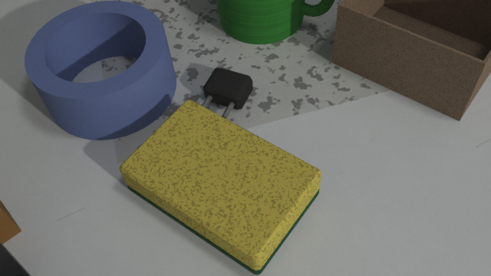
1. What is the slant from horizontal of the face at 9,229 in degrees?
90°
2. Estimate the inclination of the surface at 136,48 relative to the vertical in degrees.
0°
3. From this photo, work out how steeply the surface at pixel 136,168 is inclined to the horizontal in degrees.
0°
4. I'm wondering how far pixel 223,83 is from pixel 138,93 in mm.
66 millimeters
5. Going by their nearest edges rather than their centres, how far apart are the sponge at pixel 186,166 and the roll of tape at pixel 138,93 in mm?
24 millimeters
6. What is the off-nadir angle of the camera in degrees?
37°
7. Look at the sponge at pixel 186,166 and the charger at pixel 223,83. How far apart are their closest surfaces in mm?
5 millimeters
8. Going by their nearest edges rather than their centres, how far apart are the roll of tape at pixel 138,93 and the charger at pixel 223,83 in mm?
26 millimeters
